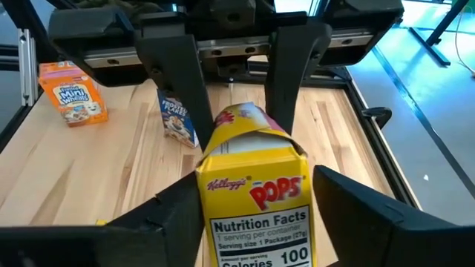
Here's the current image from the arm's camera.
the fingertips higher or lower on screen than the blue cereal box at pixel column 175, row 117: lower
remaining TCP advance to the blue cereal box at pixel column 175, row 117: 32 cm
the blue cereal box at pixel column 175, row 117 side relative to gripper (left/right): left
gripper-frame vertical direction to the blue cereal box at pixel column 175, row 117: down
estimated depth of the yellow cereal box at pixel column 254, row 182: 8 cm
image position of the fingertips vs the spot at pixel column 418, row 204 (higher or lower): higher
